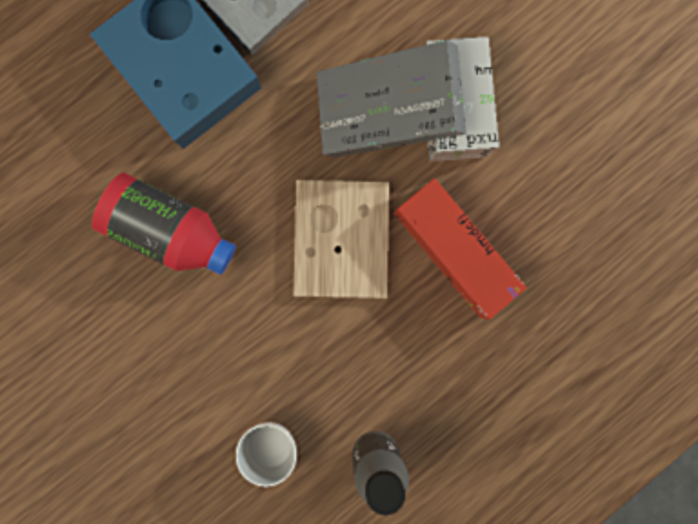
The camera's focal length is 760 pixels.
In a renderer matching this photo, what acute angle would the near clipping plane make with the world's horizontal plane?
2°
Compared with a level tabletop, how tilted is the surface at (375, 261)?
0°
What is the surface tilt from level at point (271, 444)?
0°
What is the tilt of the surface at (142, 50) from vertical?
90°
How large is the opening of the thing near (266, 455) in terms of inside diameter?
5cm
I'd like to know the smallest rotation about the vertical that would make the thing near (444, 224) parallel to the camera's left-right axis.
51°
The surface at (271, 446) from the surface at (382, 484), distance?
16cm
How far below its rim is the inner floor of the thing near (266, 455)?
4cm
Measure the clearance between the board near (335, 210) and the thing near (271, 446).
11cm
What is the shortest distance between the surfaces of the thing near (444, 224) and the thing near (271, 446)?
20cm
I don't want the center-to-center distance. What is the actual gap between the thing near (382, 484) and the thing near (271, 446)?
5cm
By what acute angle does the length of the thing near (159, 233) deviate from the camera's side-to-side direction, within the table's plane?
26°
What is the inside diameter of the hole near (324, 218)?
3cm
